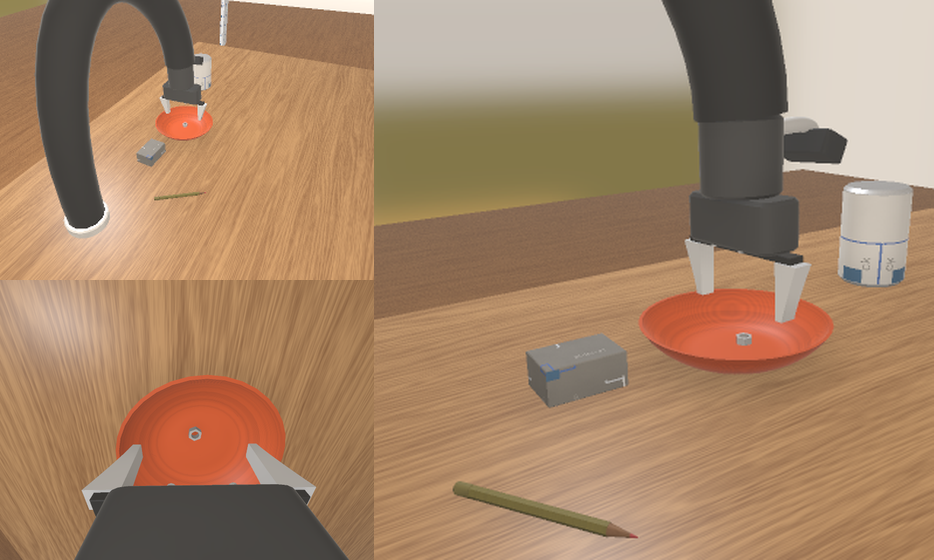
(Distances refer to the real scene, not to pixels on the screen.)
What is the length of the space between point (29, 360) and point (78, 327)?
55 millimetres

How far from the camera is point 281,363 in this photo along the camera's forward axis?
0.499 feet

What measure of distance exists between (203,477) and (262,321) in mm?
178

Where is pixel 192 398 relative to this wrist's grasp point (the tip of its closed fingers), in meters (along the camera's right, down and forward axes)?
(-0.002, -0.048, 0.008)

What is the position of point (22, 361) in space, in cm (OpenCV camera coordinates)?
(-14.6, -5.2, 13.9)

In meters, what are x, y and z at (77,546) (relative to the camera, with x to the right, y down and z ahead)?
(-0.182, 0.211, 0.261)

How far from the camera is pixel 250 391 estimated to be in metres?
0.130

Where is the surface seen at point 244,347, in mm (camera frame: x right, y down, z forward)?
(53, -67, 144)

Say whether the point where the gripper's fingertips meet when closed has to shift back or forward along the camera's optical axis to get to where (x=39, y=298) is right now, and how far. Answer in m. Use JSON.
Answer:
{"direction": "back", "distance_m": 0.022}

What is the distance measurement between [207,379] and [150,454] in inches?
4.19

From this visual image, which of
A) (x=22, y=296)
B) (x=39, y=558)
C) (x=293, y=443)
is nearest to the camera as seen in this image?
(x=22, y=296)

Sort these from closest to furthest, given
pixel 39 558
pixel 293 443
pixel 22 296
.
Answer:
1. pixel 22 296
2. pixel 293 443
3. pixel 39 558

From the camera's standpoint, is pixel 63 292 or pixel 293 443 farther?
pixel 293 443

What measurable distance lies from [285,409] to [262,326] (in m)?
0.090

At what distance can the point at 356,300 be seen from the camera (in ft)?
0.437

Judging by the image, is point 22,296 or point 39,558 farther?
point 39,558

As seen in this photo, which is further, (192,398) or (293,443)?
(293,443)

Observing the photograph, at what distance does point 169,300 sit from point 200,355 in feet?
0.161

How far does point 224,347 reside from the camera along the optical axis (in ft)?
0.470

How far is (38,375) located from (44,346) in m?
0.029

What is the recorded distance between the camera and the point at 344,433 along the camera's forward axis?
0.192 metres

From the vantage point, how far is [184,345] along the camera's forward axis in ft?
0.462

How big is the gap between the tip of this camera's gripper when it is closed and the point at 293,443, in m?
0.134

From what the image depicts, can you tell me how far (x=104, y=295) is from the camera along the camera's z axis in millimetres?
123

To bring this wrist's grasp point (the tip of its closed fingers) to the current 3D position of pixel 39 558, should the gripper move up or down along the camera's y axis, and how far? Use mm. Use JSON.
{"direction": "down", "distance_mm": 211}

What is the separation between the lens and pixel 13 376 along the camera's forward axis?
14.4 centimetres

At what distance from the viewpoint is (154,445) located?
177mm
